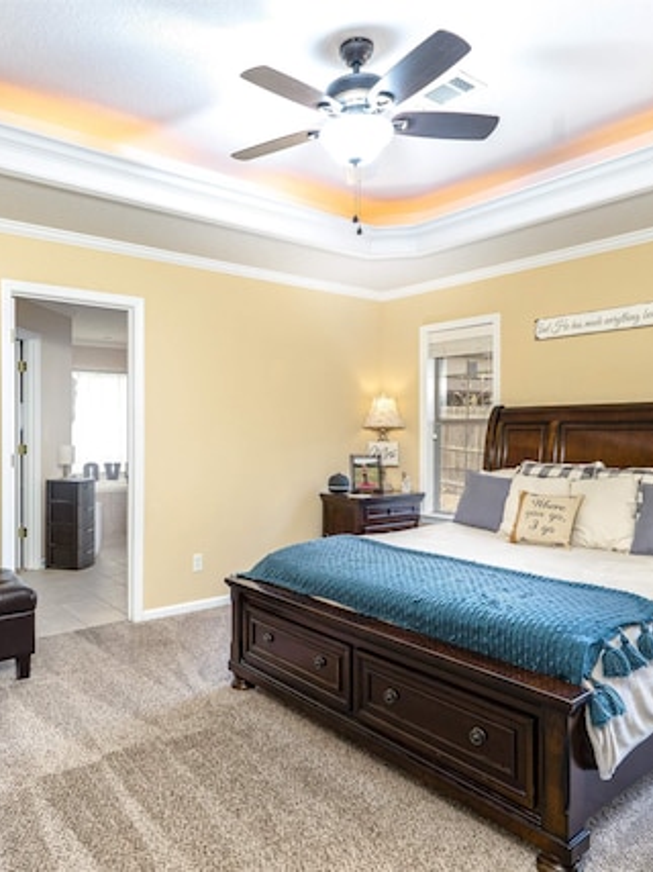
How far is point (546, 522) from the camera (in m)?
3.365
